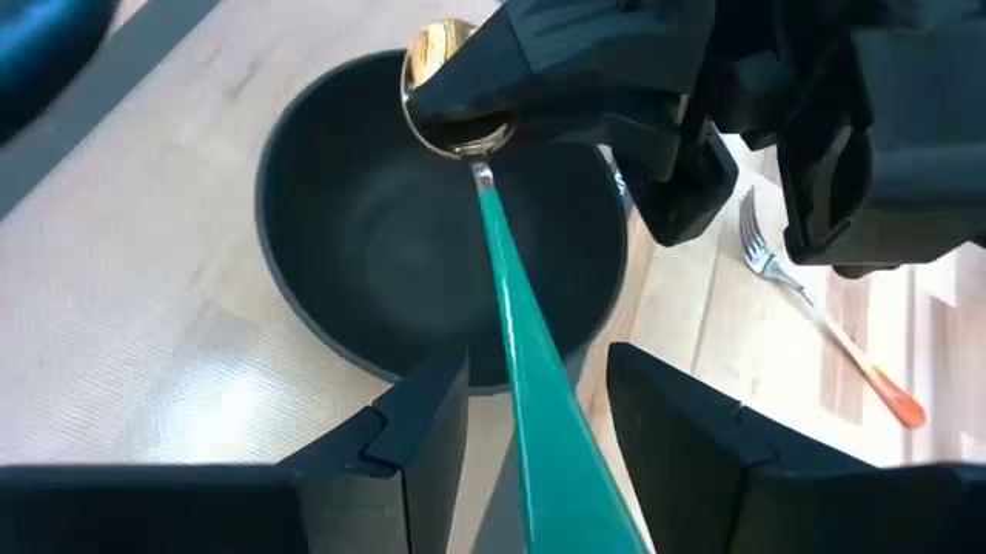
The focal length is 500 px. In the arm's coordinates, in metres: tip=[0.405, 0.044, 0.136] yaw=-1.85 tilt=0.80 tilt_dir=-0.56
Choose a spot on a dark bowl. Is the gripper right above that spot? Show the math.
Dark bowl: at (332, 231)
Where the gripper would land: (435, 439)
Offset right in the picture ~ -0.057 m
Offset up in the picture ~ 0.087 m
Picture right, in the arm's axes = (cos(yaw), sin(yaw)) = (cos(-1.85), sin(-1.85)) = (-0.276, -0.961)
Picture up, in the arm's axes = (-sin(yaw), cos(yaw)) = (0.961, -0.276)
Move = offset right * picture right + offset up * picture up = -0.057 * (-0.276, -0.961) + 0.087 * (0.961, -0.276) = (0.099, 0.031) m
Target = tip + move = (0.405, 0.044) + (0.099, 0.031) = (0.504, 0.075) m
Length of the move = sqrt(0.099**2 + 0.031**2) = 0.104 m
Lined up (within 0.02 m)? 0.104 >= 0.02, so no
